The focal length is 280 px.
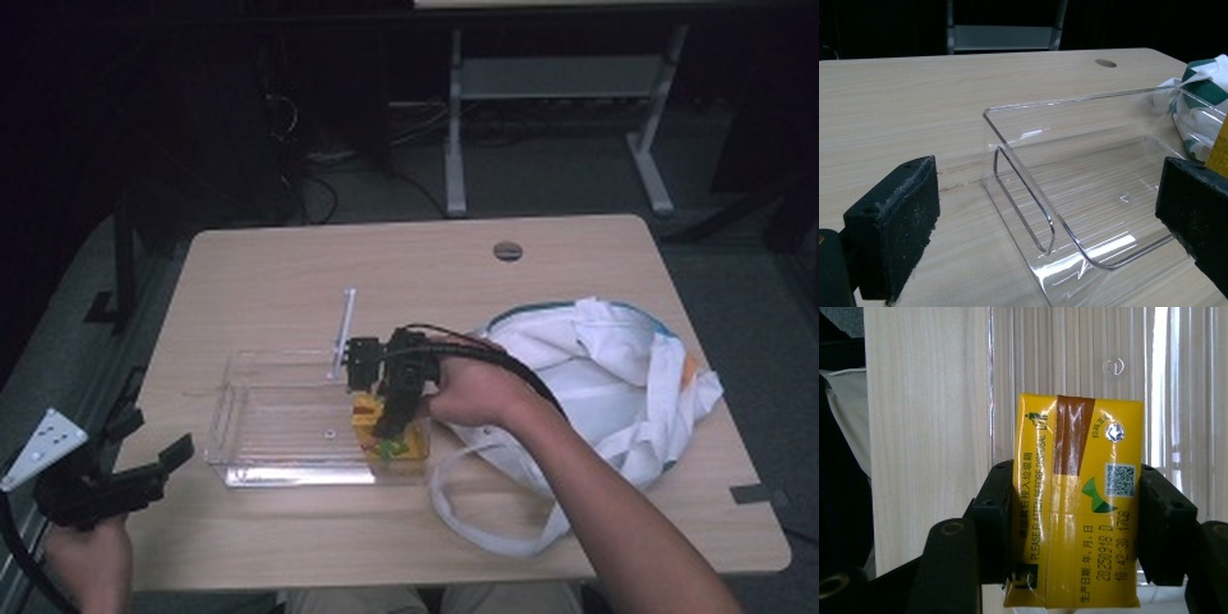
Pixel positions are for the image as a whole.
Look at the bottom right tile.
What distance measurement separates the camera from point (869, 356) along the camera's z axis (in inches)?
8.62

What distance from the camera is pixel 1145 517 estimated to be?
0.222ft

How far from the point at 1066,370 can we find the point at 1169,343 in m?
0.08

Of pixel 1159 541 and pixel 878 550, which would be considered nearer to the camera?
pixel 1159 541

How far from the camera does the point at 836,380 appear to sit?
328 mm

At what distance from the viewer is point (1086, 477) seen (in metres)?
0.07

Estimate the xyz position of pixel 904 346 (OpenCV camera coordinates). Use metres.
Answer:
(-0.090, -0.087, 0.216)

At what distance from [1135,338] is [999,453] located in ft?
0.44

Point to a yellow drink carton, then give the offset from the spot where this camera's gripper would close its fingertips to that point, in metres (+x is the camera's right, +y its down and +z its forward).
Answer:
(1077, 499), offset (-0.003, 0.003, -0.042)

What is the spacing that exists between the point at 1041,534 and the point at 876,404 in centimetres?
19.9

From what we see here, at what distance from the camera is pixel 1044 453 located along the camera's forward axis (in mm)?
71

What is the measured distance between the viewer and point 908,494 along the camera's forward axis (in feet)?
0.72

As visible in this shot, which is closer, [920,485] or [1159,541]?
[1159,541]

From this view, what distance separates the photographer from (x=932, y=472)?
0.22 metres

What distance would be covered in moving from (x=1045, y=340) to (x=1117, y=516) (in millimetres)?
173

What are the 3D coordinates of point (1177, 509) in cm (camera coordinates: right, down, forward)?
(3.4, 1.1, 5.9)

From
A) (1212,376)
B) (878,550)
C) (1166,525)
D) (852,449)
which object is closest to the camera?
(1166,525)

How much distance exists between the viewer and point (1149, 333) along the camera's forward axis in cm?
20.1
